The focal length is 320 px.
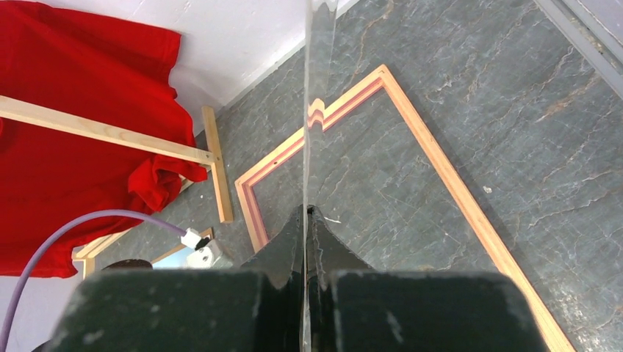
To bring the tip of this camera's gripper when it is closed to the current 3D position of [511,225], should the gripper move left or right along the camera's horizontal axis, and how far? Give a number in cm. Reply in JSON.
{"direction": "right", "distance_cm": 22.7}

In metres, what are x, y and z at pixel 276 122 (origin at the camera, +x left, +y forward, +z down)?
(0.062, 0.591, -0.101)

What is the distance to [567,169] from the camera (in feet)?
1.094

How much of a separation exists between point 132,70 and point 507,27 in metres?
0.550

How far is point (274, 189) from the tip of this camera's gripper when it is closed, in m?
0.418

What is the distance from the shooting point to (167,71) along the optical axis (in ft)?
1.836

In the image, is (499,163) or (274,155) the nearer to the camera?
(499,163)

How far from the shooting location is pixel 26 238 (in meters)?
0.527

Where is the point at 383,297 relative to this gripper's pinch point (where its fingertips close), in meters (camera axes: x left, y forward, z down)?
(-0.009, -0.118, -0.005)

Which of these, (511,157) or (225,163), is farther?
(225,163)

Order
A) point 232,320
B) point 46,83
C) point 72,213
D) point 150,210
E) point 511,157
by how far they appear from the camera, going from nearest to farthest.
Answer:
point 232,320 < point 511,157 < point 46,83 < point 72,213 < point 150,210

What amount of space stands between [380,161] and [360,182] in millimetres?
42

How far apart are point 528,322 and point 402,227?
1.339 feet

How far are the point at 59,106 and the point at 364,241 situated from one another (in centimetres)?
48.8

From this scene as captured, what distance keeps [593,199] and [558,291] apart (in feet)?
0.326

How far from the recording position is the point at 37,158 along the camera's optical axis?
49.3 cm

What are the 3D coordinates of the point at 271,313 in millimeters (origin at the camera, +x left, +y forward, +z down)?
(5, 41, 18)

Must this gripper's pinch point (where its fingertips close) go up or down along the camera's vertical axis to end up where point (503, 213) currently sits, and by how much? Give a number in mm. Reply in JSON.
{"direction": "down", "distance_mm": 24}

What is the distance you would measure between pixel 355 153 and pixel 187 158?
1.039 feet

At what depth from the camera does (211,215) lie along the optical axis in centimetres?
64.8

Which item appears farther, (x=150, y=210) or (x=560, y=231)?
(x=150, y=210)

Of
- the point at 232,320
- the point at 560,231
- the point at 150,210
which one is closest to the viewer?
the point at 232,320

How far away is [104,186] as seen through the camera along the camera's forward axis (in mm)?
611

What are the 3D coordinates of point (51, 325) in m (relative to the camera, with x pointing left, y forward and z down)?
(0.657, 0.802, 0.378)

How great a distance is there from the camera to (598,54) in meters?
0.337

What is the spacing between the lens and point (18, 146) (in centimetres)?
46.6

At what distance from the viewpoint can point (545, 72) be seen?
0.361m
